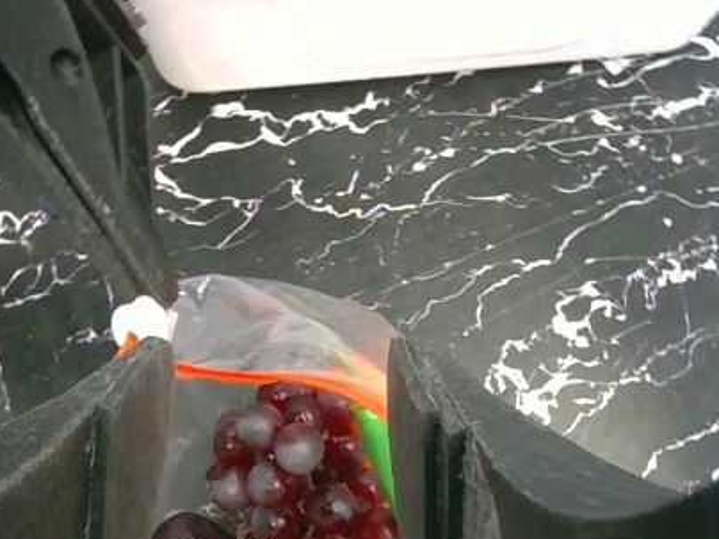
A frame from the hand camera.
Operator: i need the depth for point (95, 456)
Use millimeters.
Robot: 95
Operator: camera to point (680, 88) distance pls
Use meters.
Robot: 0.537
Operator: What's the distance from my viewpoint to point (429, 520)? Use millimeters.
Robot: 116
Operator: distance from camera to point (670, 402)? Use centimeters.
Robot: 45.5
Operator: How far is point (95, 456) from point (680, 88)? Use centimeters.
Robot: 53.0
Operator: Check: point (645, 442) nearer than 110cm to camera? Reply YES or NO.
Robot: YES
